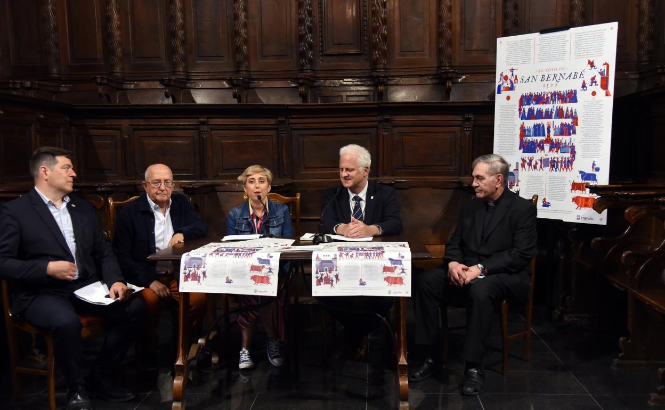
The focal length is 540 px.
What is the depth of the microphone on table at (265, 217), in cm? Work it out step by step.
Opposite edges: (268, 195), (272, 236)
Real size ≈ 25.1 cm
Apparent size = √((272 − 268)² + (236 − 195)²) = 41 px
Depth = focal length × real size / apparent size = 540 × 25.1 / 41 = 330.6 cm
